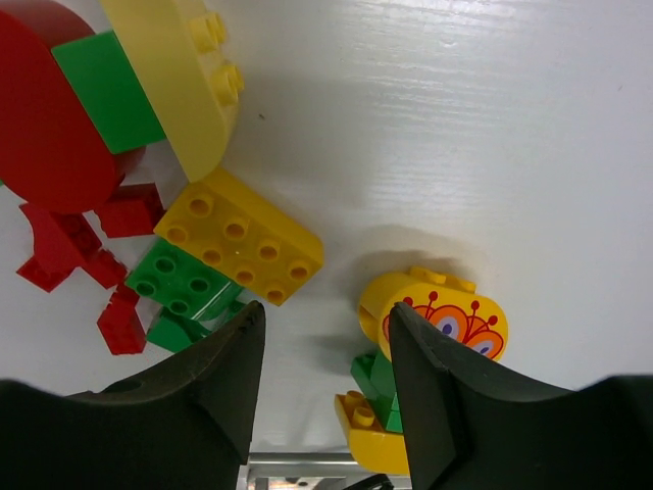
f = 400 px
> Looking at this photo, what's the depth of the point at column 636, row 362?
0.255m
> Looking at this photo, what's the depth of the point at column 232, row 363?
0.093m
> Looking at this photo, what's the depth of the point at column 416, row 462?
0.100m
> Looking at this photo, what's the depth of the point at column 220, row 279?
0.173m
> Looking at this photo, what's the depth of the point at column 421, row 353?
0.093m
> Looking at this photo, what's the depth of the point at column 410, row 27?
0.138m
